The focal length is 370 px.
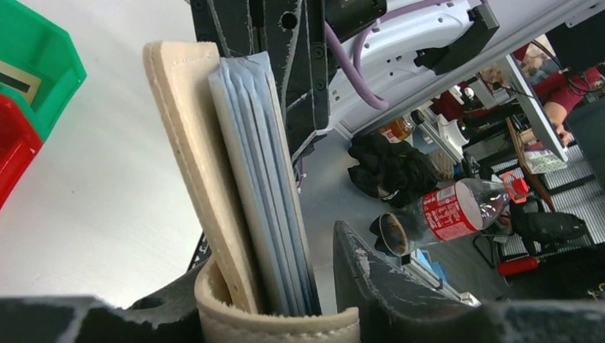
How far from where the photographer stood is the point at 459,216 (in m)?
0.718

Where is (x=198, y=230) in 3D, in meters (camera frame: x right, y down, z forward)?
(-0.152, 0.086, 0.541)

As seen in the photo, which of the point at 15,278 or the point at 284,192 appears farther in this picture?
the point at 15,278

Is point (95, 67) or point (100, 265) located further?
point (95, 67)

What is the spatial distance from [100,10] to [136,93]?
150 mm

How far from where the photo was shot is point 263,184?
0.247 feet

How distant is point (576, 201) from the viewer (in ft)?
12.642

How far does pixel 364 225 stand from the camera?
861 mm

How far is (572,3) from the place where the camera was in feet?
2.329

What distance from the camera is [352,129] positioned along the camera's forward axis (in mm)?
1000

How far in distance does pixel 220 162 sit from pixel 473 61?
871mm

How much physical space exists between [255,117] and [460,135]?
1.623m

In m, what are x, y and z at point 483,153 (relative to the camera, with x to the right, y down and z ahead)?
(2.107, -0.203, 4.303)

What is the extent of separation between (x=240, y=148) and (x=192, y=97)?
0.013 meters

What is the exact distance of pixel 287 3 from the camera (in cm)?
18.0

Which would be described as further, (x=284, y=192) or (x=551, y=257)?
(x=551, y=257)

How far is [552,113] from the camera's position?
1.343 m

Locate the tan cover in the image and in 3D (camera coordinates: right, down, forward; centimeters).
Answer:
[188,142], at (-2.0, -0.5, 6.5)
